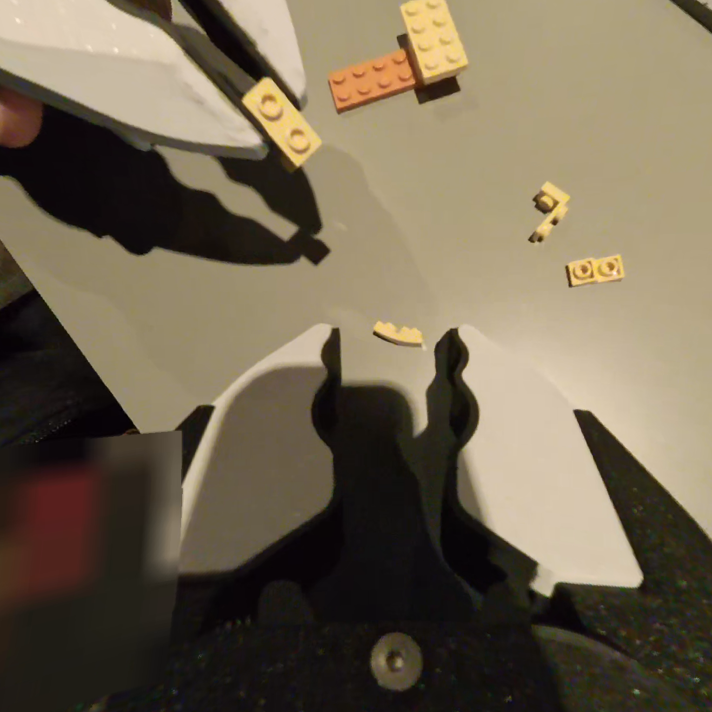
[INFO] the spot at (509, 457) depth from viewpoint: 8 centimetres
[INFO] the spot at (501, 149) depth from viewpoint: 15 centimetres
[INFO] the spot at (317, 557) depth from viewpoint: 7 centimetres
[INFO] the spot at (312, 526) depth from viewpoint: 7 centimetres
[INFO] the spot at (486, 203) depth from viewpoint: 15 centimetres
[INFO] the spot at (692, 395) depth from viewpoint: 13 centimetres
